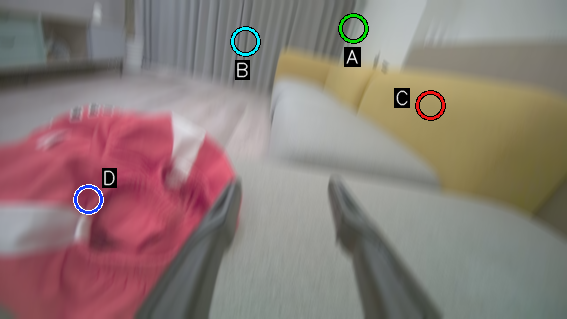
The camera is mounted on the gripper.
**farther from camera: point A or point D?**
point A

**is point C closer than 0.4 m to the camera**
no

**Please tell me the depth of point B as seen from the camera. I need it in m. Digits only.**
3.2

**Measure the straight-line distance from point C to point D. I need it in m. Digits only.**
1.1

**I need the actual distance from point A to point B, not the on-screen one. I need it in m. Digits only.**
1.5

